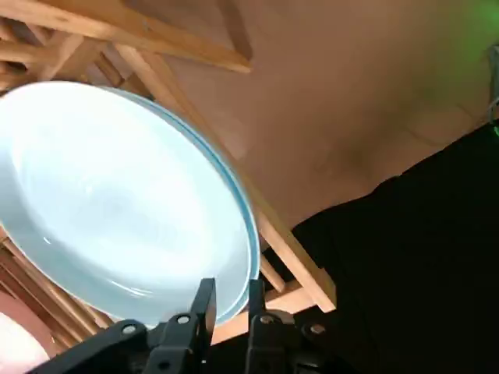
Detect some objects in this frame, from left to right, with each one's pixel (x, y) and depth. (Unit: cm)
1. pink plate: [26, 342], 29.2 cm
2. wooden dish rack: [79, 40], 15.3 cm
3. black cloth: [412, 262], 60.1 cm

